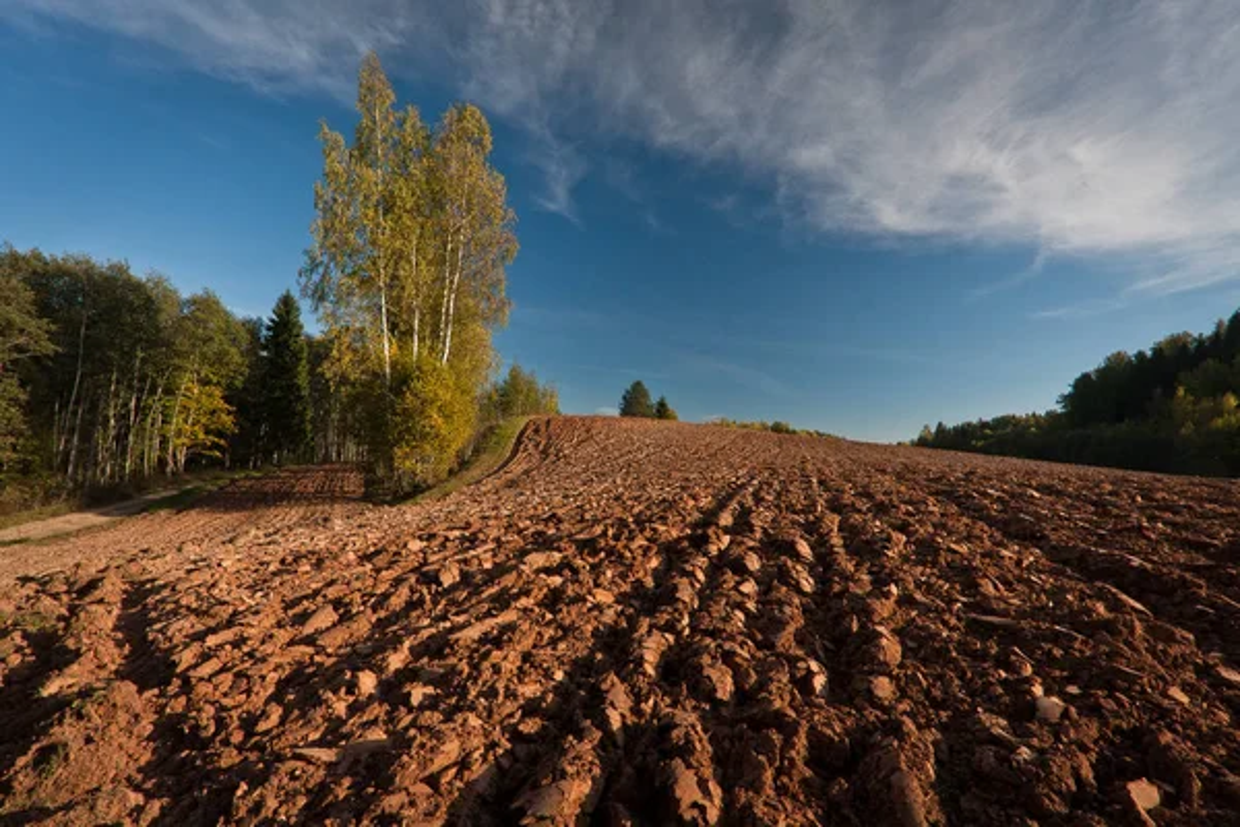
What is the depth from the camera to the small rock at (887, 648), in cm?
375.3
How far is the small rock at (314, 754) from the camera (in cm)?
289.1
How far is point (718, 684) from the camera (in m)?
3.510
